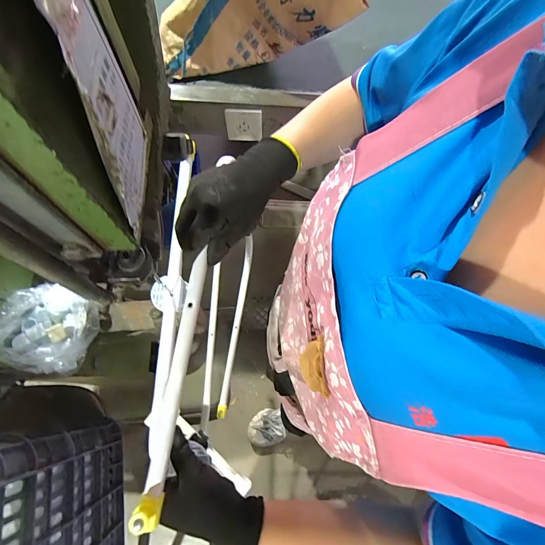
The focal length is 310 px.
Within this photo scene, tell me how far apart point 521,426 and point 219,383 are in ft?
3.988

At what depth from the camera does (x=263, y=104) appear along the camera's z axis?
2.362ft

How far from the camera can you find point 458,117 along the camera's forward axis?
7.38 inches

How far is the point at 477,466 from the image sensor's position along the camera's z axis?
0.157 metres

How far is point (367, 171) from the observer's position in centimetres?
22.5

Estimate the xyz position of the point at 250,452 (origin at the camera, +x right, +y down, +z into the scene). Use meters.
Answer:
(-0.086, 0.716, 1.218)

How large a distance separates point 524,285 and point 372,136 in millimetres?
142

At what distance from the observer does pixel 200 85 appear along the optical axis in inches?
28.85

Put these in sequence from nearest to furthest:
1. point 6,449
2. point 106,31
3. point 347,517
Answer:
point 106,31, point 347,517, point 6,449

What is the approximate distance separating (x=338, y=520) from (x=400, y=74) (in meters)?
0.433

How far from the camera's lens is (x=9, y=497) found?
34.5 cm

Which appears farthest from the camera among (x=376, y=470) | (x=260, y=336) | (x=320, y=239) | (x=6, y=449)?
(x=260, y=336)

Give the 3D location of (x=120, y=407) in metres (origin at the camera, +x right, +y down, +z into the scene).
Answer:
(-0.584, 0.516, 1.172)

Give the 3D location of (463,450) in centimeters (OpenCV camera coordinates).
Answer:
(10.0, 9.4, 16.1)

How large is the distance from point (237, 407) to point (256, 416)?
8.9 centimetres

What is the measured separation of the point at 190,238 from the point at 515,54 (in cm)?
28.1

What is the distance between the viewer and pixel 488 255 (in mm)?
169

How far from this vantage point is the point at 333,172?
0.279 m

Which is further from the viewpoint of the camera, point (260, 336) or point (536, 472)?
point (260, 336)

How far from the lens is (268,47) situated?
737mm

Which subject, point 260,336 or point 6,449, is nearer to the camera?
point 6,449

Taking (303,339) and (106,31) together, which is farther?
(303,339)

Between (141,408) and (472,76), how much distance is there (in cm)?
142.7
